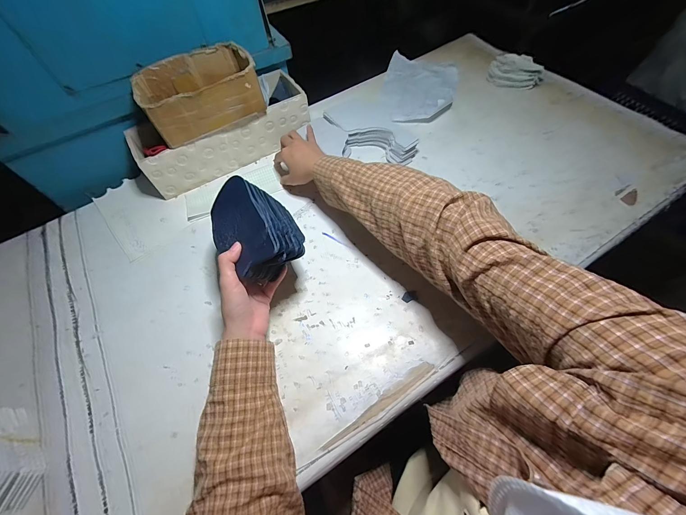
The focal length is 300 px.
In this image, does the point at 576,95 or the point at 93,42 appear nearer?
the point at 93,42

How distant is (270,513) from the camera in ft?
0.95

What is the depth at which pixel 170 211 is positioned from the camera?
0.56m

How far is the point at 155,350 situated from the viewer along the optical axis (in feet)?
1.38

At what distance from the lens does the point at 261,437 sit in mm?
306

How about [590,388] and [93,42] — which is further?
[93,42]

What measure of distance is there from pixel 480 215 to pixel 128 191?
640 mm

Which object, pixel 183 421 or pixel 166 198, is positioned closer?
pixel 183 421

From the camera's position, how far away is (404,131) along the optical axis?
587mm

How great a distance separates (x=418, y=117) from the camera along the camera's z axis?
63.4cm

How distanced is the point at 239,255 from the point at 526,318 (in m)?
0.29

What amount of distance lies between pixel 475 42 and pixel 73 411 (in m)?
1.10

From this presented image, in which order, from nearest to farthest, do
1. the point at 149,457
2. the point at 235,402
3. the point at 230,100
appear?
the point at 235,402
the point at 149,457
the point at 230,100

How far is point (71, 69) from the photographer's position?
463mm

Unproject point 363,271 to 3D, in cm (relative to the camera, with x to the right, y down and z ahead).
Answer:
(3.1, 2.1, 46.3)

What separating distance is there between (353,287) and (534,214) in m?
0.32

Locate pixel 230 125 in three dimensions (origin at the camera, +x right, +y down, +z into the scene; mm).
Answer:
(-201, -235, 536)

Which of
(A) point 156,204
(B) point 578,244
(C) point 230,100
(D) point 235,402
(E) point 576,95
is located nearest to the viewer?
(D) point 235,402

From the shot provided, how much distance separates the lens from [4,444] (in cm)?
32.6

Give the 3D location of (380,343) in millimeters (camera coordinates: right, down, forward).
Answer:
(50, 114, 400)

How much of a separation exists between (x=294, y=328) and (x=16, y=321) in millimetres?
436

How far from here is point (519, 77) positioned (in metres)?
0.67

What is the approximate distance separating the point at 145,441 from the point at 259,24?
0.67 meters
